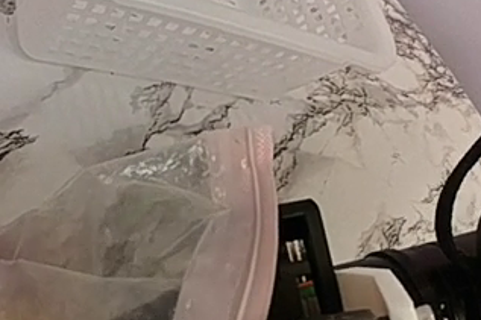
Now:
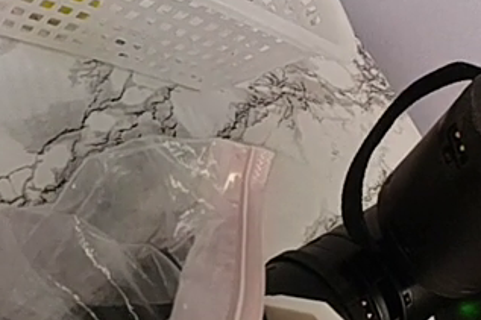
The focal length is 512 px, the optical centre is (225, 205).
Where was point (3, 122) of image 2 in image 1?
[70, 149]
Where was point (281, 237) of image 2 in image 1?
[335, 241]
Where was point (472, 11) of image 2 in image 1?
out of view
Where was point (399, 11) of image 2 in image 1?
[464, 6]
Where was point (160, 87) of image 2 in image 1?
[217, 105]
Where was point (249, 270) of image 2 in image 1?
moved
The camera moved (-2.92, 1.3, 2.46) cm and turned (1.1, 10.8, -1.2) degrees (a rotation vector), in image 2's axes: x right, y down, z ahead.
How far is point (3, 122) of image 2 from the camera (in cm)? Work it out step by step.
Same point in image 1: (70, 149)
Lens distortion: too large to triangulate
Estimated depth ≈ 24.3 cm
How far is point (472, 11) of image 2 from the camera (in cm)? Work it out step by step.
Same point in image 1: out of view, so can't triangulate
Estimated depth ≈ 59.1 cm
